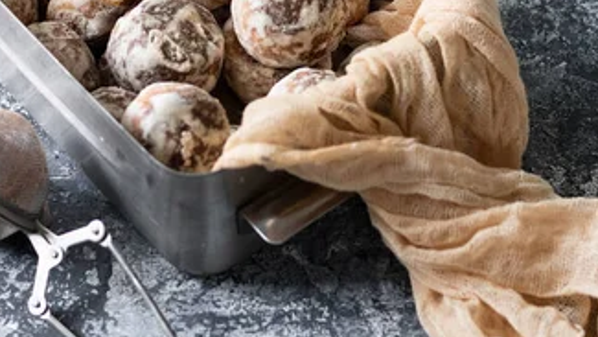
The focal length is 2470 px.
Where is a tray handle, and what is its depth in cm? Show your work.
Location: (289, 210)
Opposite edges: (249, 223), (352, 194)
Size in the image = sqrt((352 - 249)**2 + (223 - 194)**2) = 107 px
Real size ~ 3.9 cm
Distance = focal length * real size / size in the image = 2470 * 3.9 / 107 = 90.0 cm
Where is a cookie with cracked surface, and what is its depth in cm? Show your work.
Location: (166, 45)
Opposite edges: (107, 46), (221, 43)
Size in the image = sqrt((221 - 107)**2 + (46 - 43)**2) = 114 px
Real size ~ 4.3 cm
Distance = focal length * real size / size in the image = 2470 * 4.3 / 114 = 93.2 cm
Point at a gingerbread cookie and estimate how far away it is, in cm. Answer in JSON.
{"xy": [289, 10], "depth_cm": 93.9}
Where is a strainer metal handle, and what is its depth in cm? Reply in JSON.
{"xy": [43, 312], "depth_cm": 92.2}
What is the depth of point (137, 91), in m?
0.943
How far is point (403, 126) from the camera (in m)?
0.918
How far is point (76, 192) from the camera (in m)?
0.972
